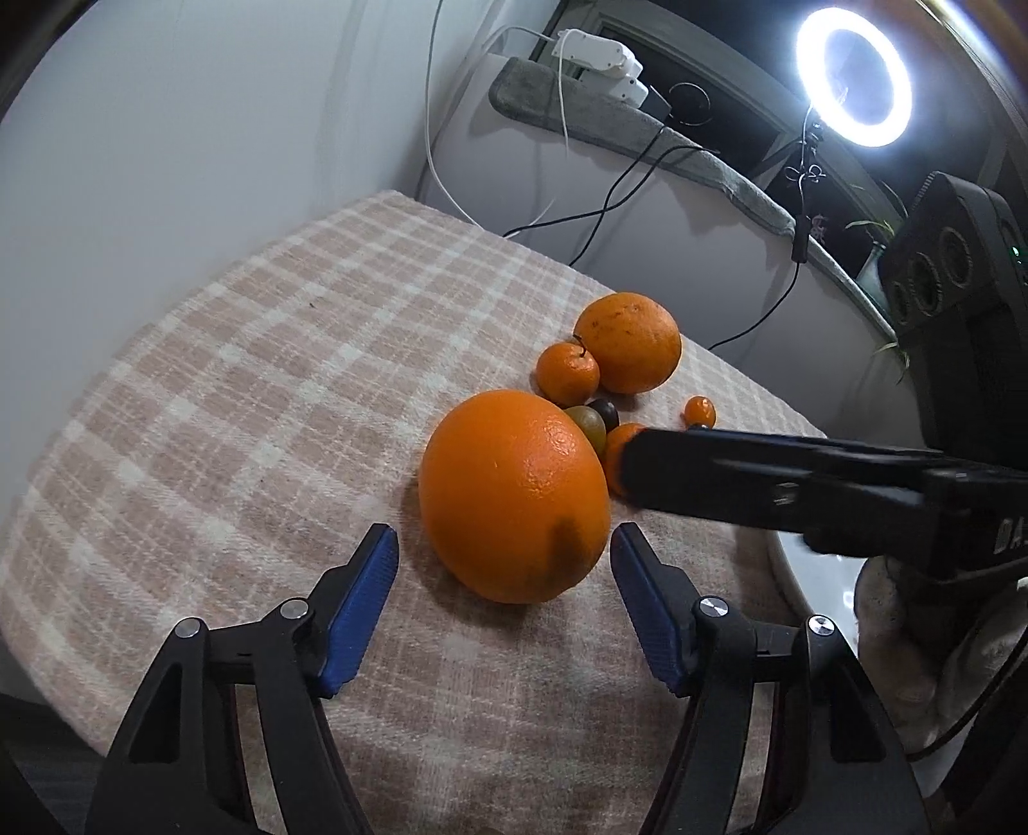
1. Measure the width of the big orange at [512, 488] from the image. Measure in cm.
5.9 cm
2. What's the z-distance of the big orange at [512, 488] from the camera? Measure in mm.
108 mm
